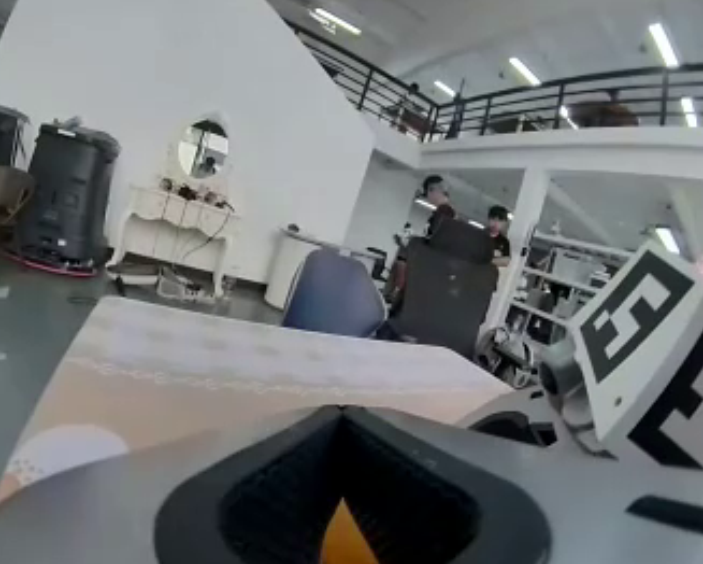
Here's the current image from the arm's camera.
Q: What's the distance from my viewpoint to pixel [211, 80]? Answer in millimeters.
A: 2282
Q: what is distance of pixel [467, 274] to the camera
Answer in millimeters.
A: 1490
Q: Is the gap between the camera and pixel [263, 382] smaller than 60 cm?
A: yes
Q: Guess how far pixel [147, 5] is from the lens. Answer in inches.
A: 70.8
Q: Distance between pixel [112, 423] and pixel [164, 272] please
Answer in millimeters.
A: 2441
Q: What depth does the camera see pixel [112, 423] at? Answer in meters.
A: 0.191
